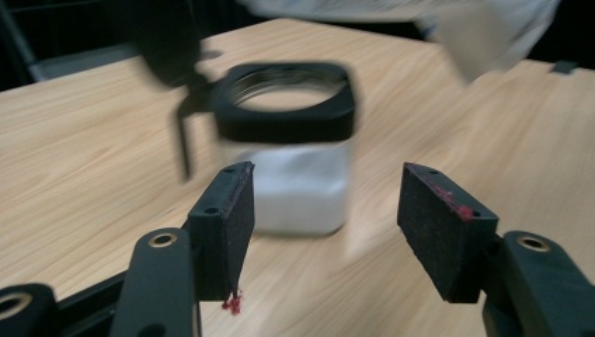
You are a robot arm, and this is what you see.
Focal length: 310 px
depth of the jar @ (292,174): 0.157 m.
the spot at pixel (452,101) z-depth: 0.319 m.
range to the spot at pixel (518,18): 0.138 m.
